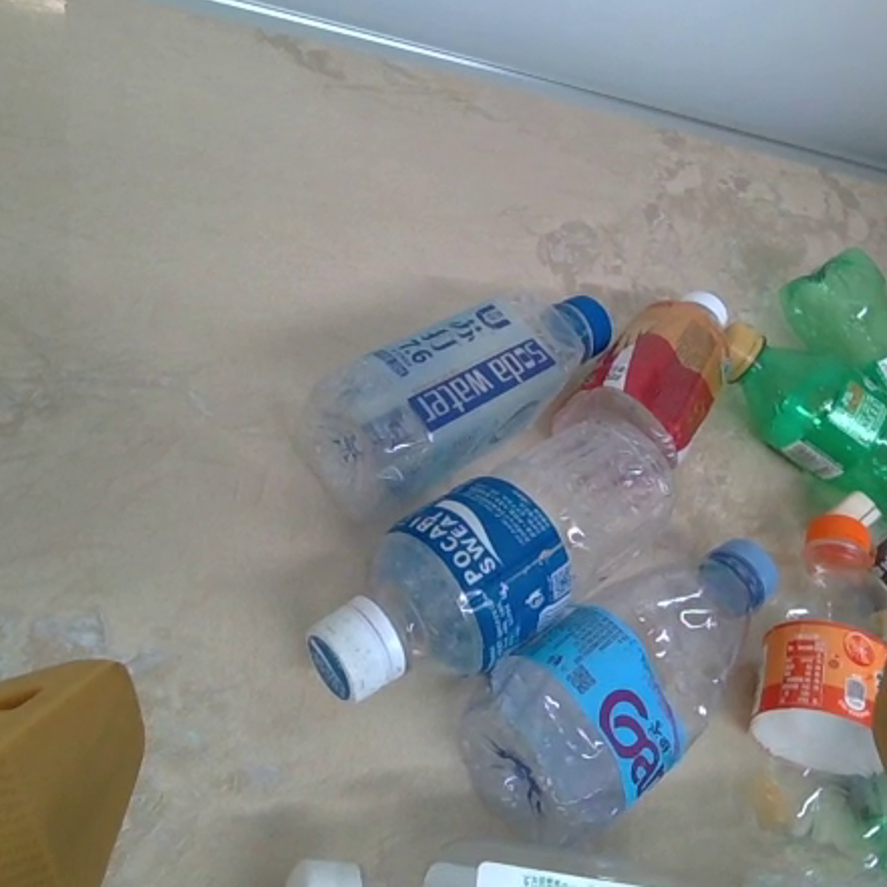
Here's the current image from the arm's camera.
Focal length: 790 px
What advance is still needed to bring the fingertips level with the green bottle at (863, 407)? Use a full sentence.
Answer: The forward offset of the green bottle at (863, 407) from the gripper's fingertips along the gripper's axis is 305 mm.
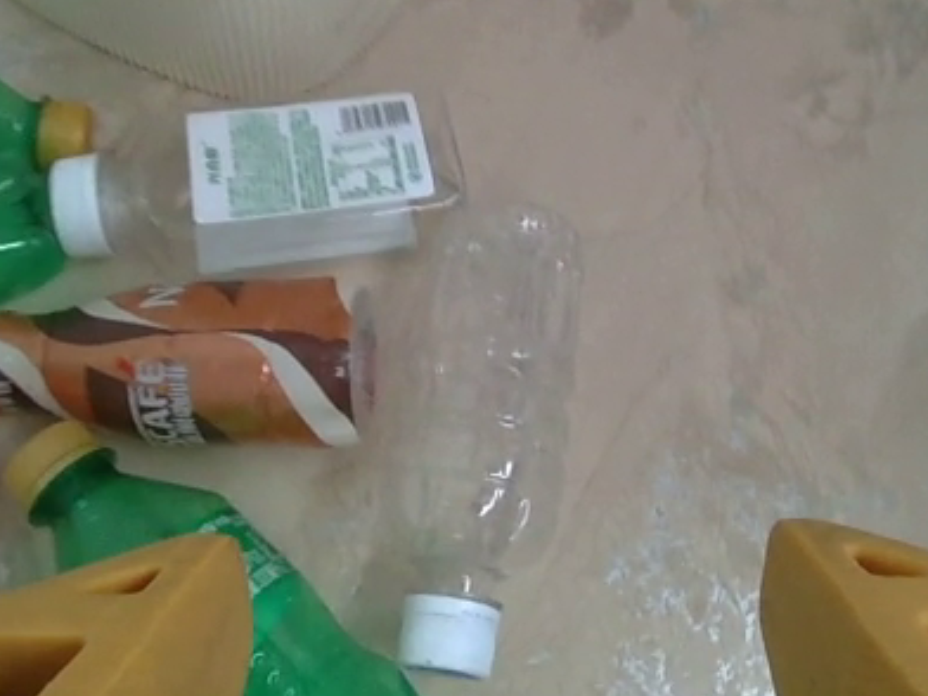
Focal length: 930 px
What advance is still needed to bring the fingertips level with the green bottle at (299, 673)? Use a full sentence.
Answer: The forward offset of the green bottle at (299, 673) from the gripper's fingertips along the gripper's axis is 115 mm.
